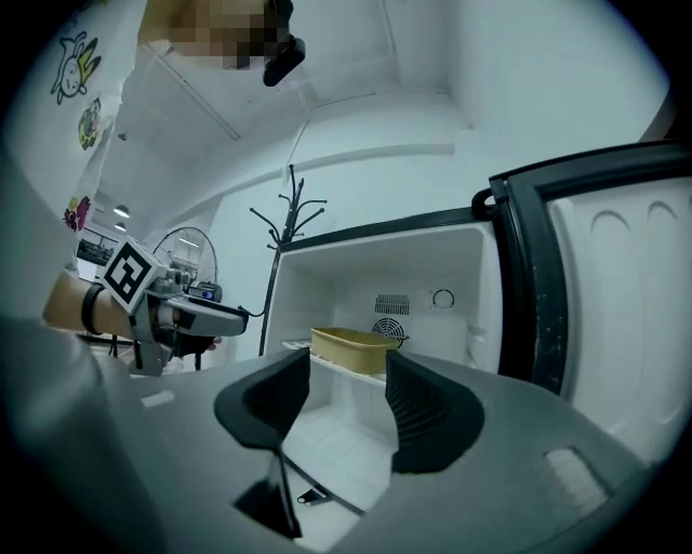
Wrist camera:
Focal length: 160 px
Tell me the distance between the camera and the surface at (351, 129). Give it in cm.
101.5
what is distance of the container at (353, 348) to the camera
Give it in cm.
23.5
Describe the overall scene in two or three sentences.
A wide-angle gripper camera looks into an open refrigerator compartment with a white interior, where a yellow container sits on a shelf. On the left, a person's arm is beside a second gripper device carrying a black-and-white square marker. The room has white walls, with a black branching stand and a fan in the background.
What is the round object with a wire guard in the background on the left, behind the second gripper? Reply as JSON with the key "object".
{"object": "fan"}
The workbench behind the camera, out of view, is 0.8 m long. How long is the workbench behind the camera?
0.8 m
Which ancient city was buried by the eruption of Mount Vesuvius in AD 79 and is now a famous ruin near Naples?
Pompeii
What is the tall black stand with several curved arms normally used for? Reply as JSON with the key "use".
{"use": "hanging coats and hats"}
